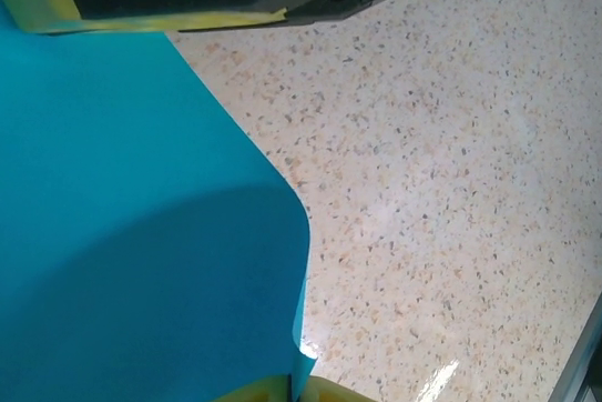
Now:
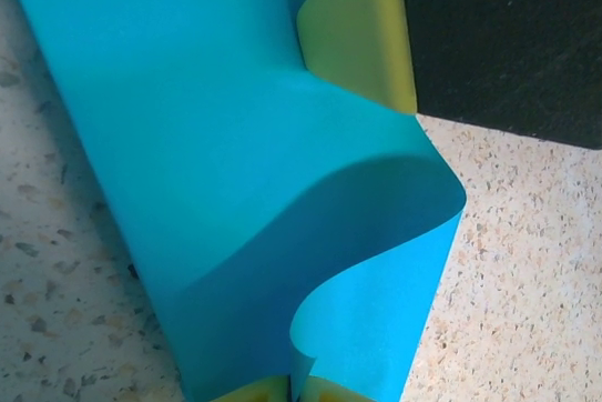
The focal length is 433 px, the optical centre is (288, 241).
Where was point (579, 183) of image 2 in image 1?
[411, 92]
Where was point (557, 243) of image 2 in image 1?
[399, 157]
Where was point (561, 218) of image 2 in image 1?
[398, 131]
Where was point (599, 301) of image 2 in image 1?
[473, 202]
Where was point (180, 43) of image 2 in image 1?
out of view
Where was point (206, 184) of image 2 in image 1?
out of view
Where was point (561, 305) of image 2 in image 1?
[424, 216]
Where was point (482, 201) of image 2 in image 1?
[285, 135]
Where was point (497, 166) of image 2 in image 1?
[294, 96]
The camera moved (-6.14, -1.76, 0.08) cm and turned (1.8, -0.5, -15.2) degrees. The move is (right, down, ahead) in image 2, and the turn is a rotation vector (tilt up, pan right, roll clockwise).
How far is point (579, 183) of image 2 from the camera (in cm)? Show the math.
In image 1: (411, 92)
Lens distortion: small
Without the rotation = (411, 92) rotated by (-1.8, 0.5, 15.2) degrees = (447, 144)
Parallax in x = 447 − 579 = -132 px
Pixels from centre = 447 − 288 = 159 px
Depth = (focal length × move right − pixels from centre × move ahead) / parallax = (433 × (-6.14) − 159 × 0.08) / (-132) = (-2658.62 − 12.72) / (-132) = -2671.34 / (-132) = 20.2 cm
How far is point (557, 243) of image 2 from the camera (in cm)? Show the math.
In image 1: (399, 157)
Lens distortion: small
Without the rotation = (399, 157) rotated by (-1.8, 0.5, 15.2) degrees = (419, 203)
Parallax in x = 419 − 557 = -138 px
Pixels from centre = 419 − 288 = 131 px
Depth = (focal length × move right − pixels from centre × move ahead) / parallax = (433 × (-6.14) − 131 × 0.08) / (-138) = (-2658.62 − 10.48) / (-138) = -2669.1 / (-138) = 19.3 cm
